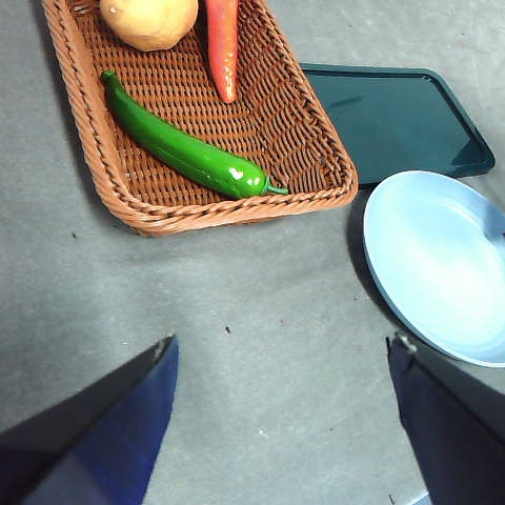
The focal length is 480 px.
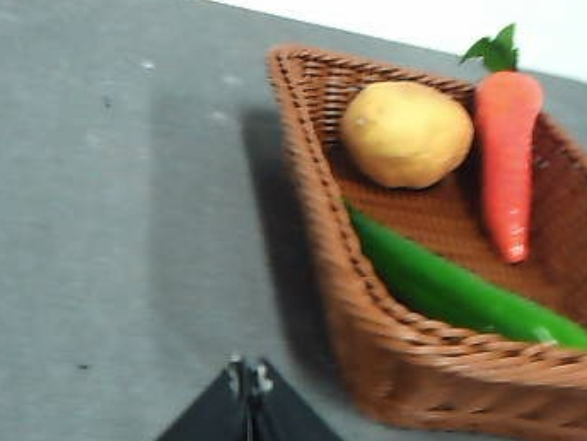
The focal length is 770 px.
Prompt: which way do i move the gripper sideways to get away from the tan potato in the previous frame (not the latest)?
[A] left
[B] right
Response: B

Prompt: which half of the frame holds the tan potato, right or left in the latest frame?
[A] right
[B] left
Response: A

